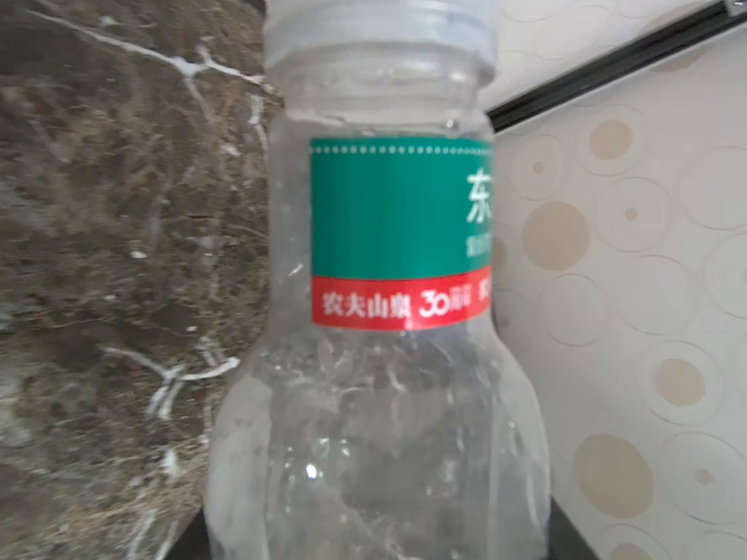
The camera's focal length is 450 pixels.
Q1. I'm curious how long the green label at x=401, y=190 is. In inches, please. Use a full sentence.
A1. End to end, the green label at x=401, y=190 spans about 1.1 in.

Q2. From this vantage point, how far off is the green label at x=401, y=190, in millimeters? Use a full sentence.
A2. The estimated depth of the green label at x=401, y=190 from the camera is 64 mm.

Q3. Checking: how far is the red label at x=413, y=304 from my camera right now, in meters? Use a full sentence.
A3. The z-distance from the camera to the red label at x=413, y=304 is 0.065 m.

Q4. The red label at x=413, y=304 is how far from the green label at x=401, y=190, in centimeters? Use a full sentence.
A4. Taking depth into account, the green label at x=401, y=190 and the red label at x=413, y=304 are 1.5 cm apart.

